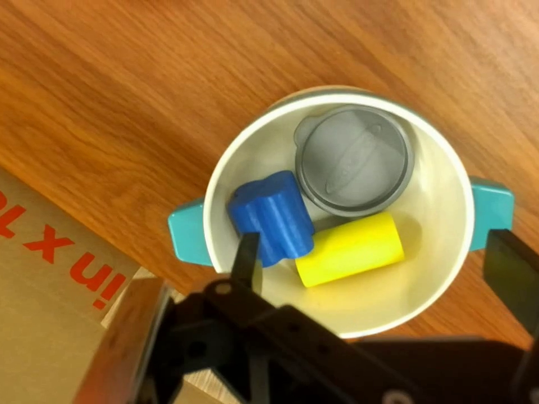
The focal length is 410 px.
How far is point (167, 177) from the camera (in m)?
0.254
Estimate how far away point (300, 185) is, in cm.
24.3
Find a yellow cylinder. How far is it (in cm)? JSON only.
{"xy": [357, 247], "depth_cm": 23.0}
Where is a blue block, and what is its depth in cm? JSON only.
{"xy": [267, 209], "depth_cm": 21.4}
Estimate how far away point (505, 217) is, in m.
0.192
